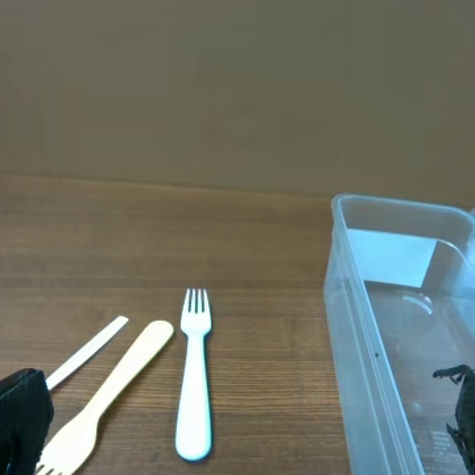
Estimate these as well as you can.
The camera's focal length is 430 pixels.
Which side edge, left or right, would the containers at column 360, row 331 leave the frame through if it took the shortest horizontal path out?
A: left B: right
B: right
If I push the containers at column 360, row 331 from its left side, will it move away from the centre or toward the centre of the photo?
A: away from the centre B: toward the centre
A: away from the centre
